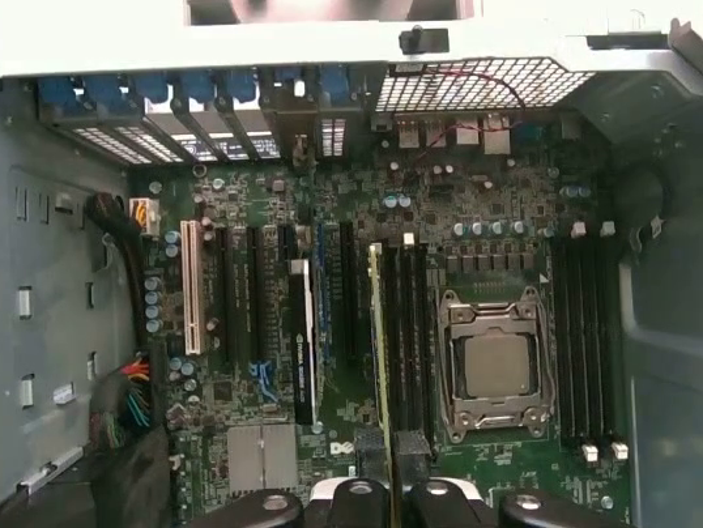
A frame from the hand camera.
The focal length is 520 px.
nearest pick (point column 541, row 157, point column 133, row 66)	point column 133, row 66
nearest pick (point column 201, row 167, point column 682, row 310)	point column 682, row 310
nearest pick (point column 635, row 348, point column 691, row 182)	point column 691, row 182
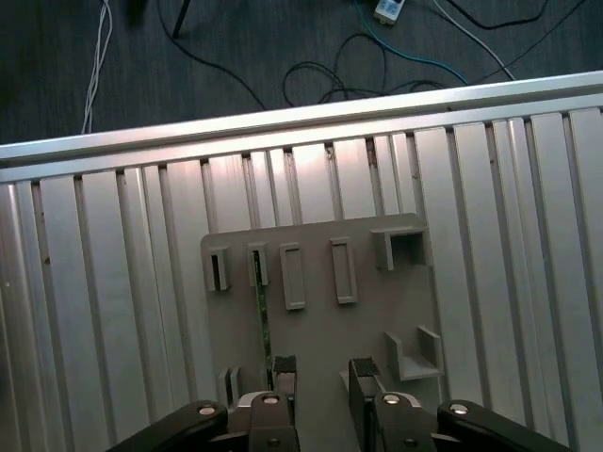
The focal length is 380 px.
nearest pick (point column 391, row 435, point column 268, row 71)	point column 391, row 435
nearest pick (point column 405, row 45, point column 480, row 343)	point column 480, row 343
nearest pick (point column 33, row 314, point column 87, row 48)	point column 33, row 314
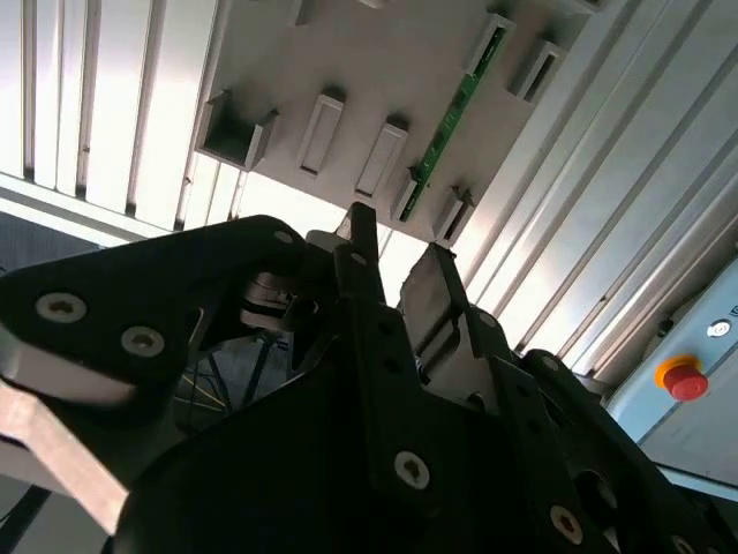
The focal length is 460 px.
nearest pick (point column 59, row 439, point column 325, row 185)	point column 59, row 439
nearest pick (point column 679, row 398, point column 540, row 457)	point column 540, row 457
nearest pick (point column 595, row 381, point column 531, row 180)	point column 531, row 180
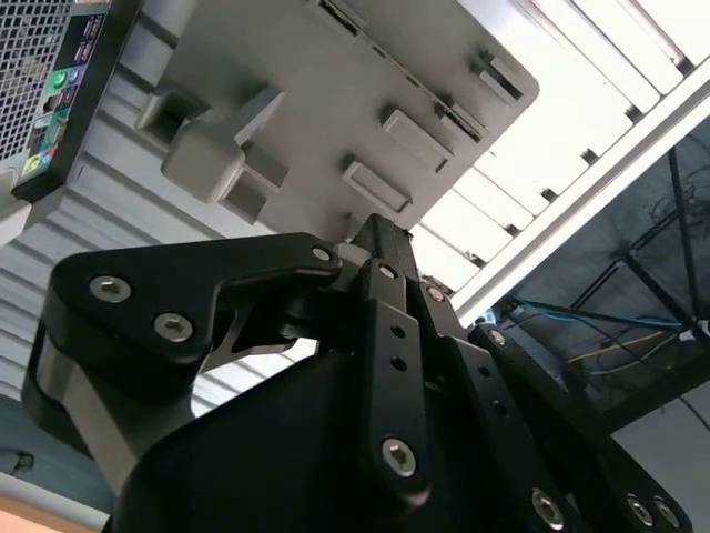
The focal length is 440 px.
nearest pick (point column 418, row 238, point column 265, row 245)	point column 265, row 245
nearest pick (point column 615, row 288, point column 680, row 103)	point column 680, row 103
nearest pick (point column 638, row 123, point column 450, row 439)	point column 450, row 439
